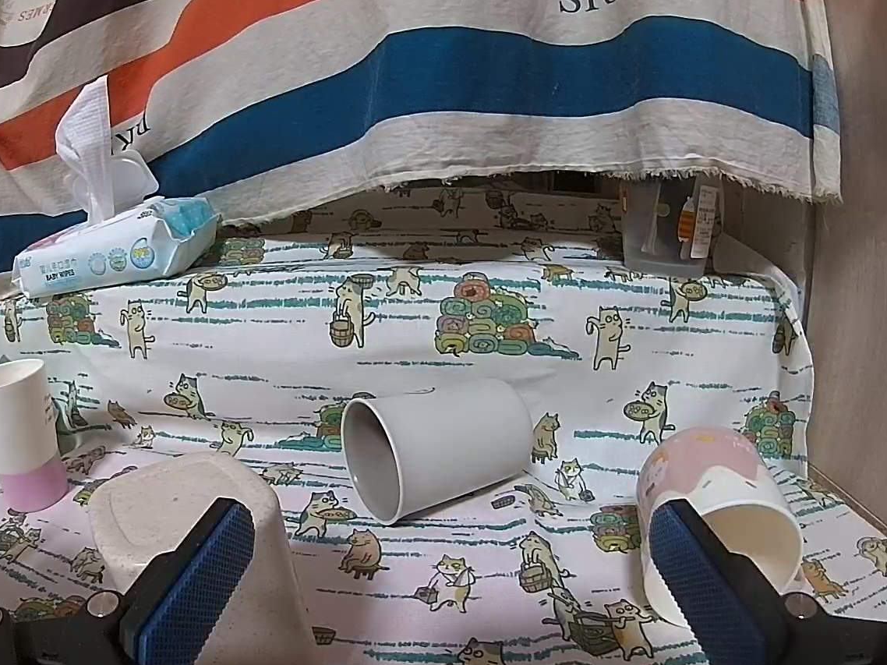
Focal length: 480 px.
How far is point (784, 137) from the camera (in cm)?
26.6
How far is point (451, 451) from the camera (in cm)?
28.3
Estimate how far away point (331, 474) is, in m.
0.352
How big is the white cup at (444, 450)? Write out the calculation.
Actual span: about 12.9 cm
Endpoints: (348, 465), (531, 437)
Apparent span = sqrt((531 - 348)^2 + (465 - 437)^2) = 185 px
